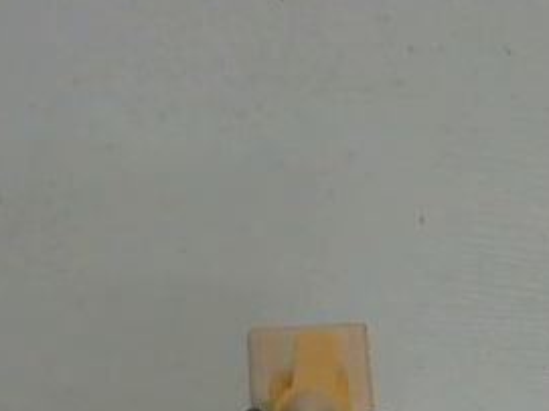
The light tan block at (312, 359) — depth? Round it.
0.14 m.
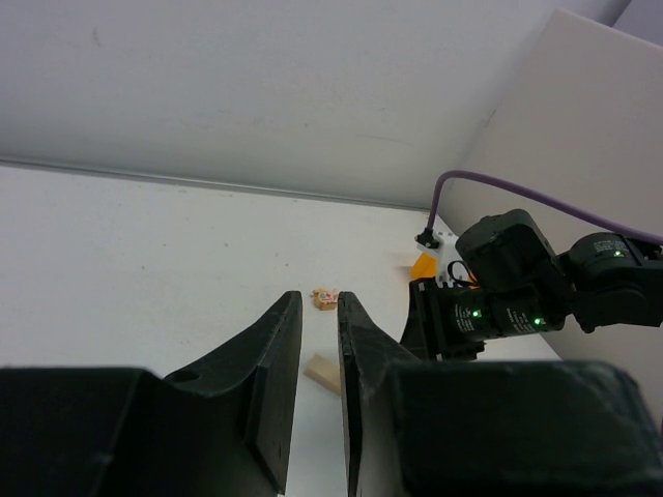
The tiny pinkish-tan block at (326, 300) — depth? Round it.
0.64 m.
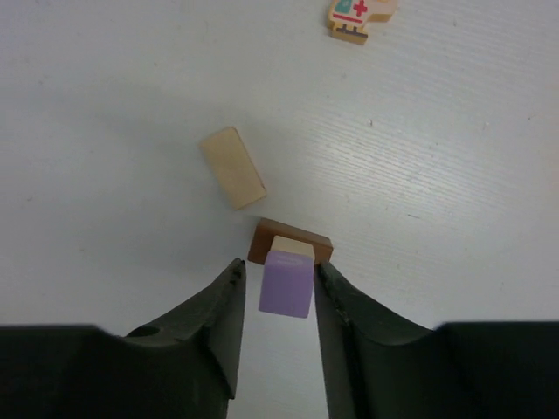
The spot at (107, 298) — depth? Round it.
0.30 m.
